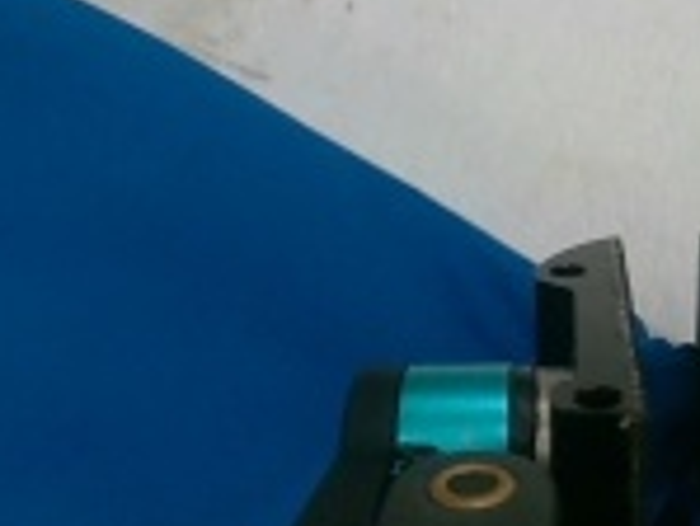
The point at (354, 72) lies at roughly 163mm from the camera.
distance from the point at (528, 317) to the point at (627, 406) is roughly 39mm
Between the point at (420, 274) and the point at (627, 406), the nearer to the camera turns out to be the point at (627, 406).
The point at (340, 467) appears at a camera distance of 83mm.
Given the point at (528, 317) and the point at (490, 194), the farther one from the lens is the point at (490, 194).
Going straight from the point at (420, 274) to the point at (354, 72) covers 51mm.
